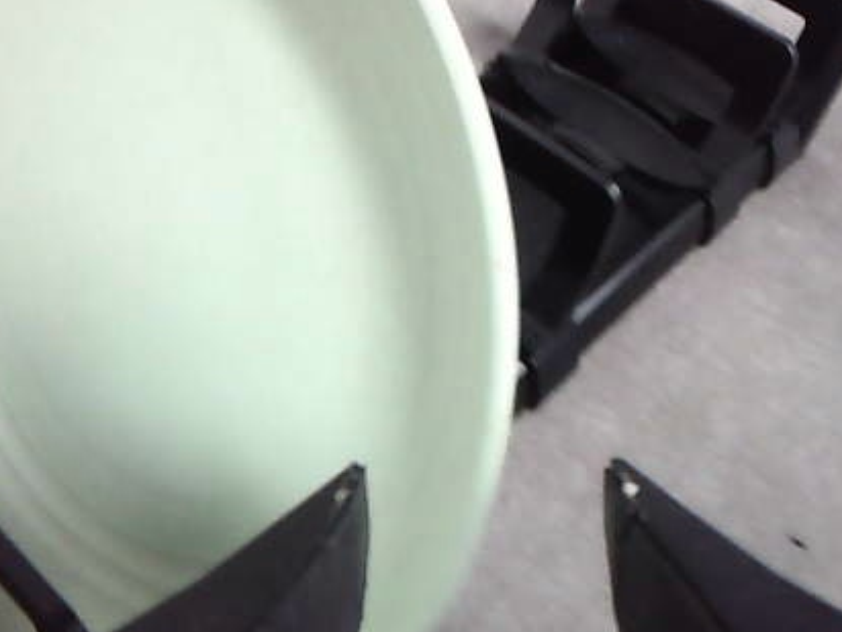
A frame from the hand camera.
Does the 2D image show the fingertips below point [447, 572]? No.
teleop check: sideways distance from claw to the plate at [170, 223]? 6.7 centimetres to the left.
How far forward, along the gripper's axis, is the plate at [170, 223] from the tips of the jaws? 7.7 centimetres.
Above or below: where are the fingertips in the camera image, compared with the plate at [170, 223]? Below.
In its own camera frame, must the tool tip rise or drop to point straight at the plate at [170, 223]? Up.
